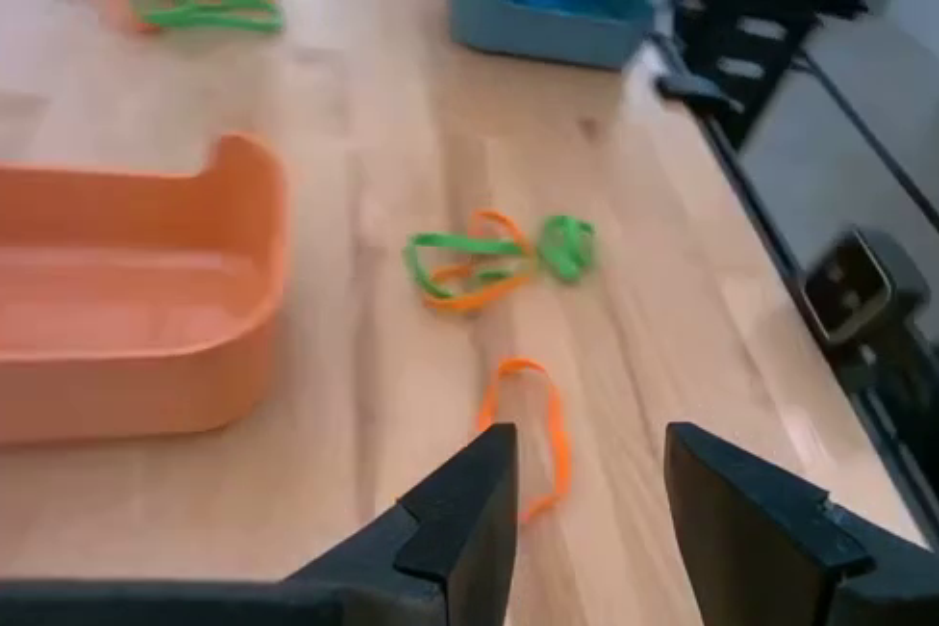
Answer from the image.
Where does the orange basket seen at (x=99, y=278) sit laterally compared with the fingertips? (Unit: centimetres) 17.9cm to the left, approximately.
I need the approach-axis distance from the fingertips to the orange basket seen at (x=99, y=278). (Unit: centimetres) 13.7cm more.
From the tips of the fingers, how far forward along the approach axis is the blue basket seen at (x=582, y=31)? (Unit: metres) About 0.364m.
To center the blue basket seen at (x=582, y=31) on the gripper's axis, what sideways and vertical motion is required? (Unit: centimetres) You'd move 2.0cm to the right and 11.5cm up.
